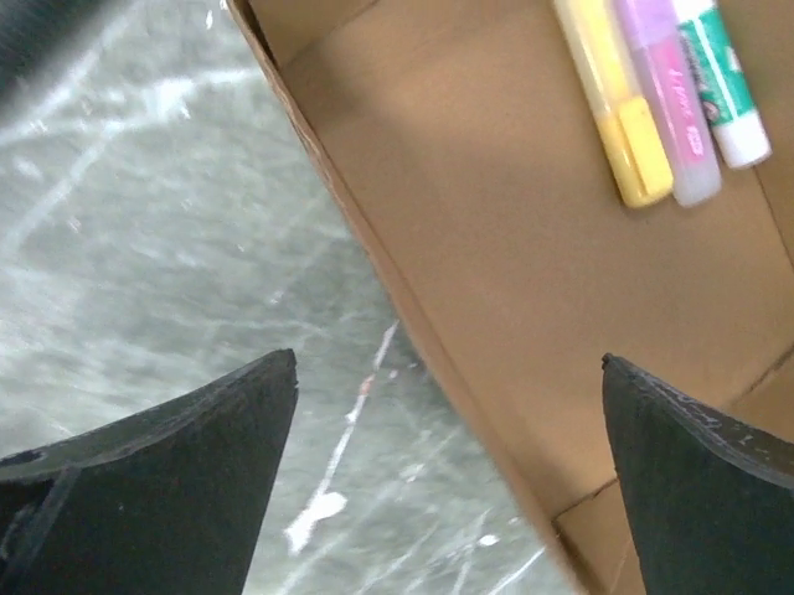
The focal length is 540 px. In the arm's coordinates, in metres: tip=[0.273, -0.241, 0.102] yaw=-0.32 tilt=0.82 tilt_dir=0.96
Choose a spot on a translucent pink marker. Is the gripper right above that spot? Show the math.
Translucent pink marker: at (681, 117)
Where the gripper would land: (396, 319)
Offset right in the image ≈ 0.117 m
Offset up in the image ≈ 0.087 m
Image right, in the arm's axes = (cos(yaw), sin(yaw)) = (cos(-0.32), sin(-0.32)) = (0.949, -0.315)
Image up, in the arm's axes = (-sin(yaw), cos(yaw)) = (0.315, 0.949)
Move = offset right × image right + offset up × image up = 0.117 × (0.949, -0.315) + 0.087 × (0.315, 0.949) = (0.138, 0.046) m
Target = tip + move = (0.273, -0.241) + (0.138, 0.046) = (0.411, -0.195) m
Distance to move = √(0.138² + 0.046²) = 0.145 m
Lined up (within 0.02 m)? 0.145 ≥ 0.02, so no
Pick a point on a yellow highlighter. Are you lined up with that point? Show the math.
Yellow highlighter: at (630, 136)
Where the gripper would land: (396, 319)
Offset right in the image ≈ 0.094 m
Offset up in the image ≈ 0.078 m
Image right, in the arm's axes = (cos(yaw), sin(yaw)) = (cos(-0.32), sin(-0.32)) = (0.949, -0.315)
Image up, in the arm's axes = (-sin(yaw), cos(yaw)) = (0.315, 0.949)
Move = offset right × image right + offset up × image up = 0.094 × (0.949, -0.315) + 0.078 × (0.315, 0.949) = (0.114, 0.044) m
Target = tip + move = (0.273, -0.241) + (0.114, 0.044) = (0.387, -0.197) m
Distance to move = √(0.114² + 0.044²) = 0.122 m
Lined up (within 0.02 m)? 0.122 ≥ 0.02, so no
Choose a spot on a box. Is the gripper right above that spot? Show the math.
Box: at (790, 296)
Where the gripper would land: (396, 319)
Offset right in the image ≈ 0.204 m
Offset up in the image ≈ 0.007 m
Image right, in the arm's axes = (cos(yaw), sin(yaw)) = (cos(-0.32), sin(-0.32)) = (0.949, -0.315)
Image up, in the arm's axes = (-sin(yaw), cos(yaw)) = (0.315, 0.949)
Move = offset right × image right + offset up × image up = 0.204 × (0.949, -0.315) + 0.007 × (0.315, 0.949) = (0.196, -0.058) m
Target = tip + move = (0.273, -0.241) + (0.196, -0.058) = (0.469, -0.299) m
Distance to move = √(0.196² + (-0.058)²) = 0.204 m
Lined up (within 0.02 m)? 0.204 ≥ 0.02, so no
